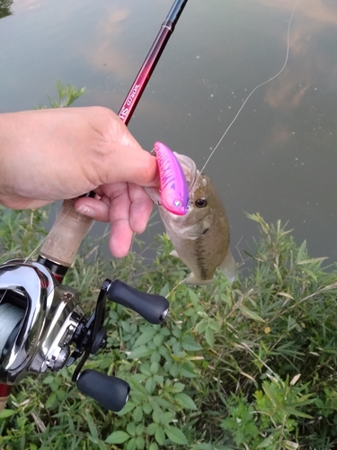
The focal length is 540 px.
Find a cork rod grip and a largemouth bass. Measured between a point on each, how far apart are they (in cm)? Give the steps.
Cork rod grip: at (66, 235), depth ≈ 46.0 cm
Largemouth bass: at (199, 228), depth ≈ 52.7 cm
Gap in the image plane ≈ 11.8 cm
Depth gap = 52.7 - 46.0 = 6.7 cm
Total distance = √(gap in the image plane² + depth gap²) = √(11.8² + 6.7²) = 13.6 cm
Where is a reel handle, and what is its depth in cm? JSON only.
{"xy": [138, 301], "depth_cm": 37.5}
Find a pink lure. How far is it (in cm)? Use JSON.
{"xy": [172, 181], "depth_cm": 40.2}
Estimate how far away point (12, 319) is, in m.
0.366
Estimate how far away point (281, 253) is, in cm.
57.9
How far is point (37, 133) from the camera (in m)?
0.408
